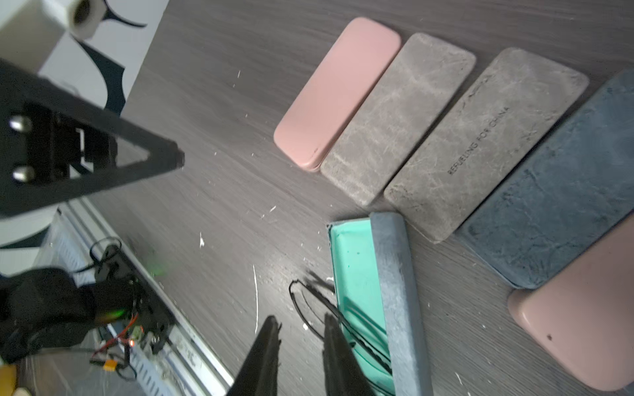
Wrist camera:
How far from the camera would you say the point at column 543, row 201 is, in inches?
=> 6.6 inches
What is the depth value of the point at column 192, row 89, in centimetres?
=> 38.6 centimetres
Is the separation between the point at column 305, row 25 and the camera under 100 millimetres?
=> No
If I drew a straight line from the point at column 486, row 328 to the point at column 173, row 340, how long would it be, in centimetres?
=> 39.9 centimetres
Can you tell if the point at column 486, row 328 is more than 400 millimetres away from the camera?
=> No
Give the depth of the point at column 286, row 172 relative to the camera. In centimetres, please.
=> 29.5 centimetres
